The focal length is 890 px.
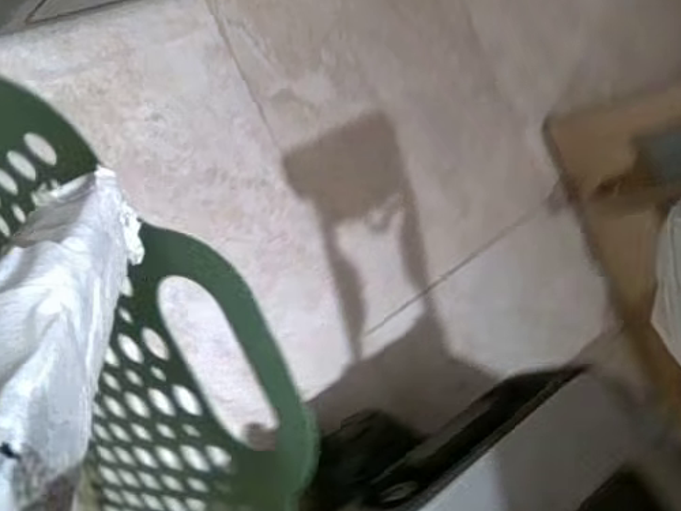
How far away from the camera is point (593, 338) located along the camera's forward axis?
111.2 centimetres

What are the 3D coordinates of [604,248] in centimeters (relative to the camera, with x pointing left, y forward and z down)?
(-32.9, 112.3, -1.0)

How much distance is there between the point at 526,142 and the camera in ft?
3.56

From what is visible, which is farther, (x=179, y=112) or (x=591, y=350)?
(x=591, y=350)

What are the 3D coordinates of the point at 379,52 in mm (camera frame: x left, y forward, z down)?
(-40, 964, -221)

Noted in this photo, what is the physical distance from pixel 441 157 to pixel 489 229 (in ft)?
0.34

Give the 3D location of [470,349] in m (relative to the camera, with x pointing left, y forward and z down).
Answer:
(-0.141, 0.986, 0.103)

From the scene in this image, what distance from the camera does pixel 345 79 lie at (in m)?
0.93

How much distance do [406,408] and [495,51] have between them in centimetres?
44.7

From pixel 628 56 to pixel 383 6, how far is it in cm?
43.2

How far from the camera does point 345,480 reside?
0.85 meters

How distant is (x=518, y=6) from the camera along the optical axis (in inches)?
43.68

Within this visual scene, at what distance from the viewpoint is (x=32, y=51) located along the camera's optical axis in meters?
0.73

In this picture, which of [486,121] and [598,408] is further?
[486,121]

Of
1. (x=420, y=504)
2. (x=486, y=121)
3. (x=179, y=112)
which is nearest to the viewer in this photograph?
(x=420, y=504)

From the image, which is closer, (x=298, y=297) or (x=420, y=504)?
(x=420, y=504)

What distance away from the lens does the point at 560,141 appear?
1086 millimetres

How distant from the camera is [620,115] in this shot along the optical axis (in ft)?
3.33

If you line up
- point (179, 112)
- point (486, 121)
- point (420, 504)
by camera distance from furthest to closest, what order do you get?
point (486, 121) > point (179, 112) > point (420, 504)

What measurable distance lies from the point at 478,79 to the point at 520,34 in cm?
10.7

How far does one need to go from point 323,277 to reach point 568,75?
482mm

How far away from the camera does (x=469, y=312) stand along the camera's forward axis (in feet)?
3.25

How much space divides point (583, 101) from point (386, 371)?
483 millimetres
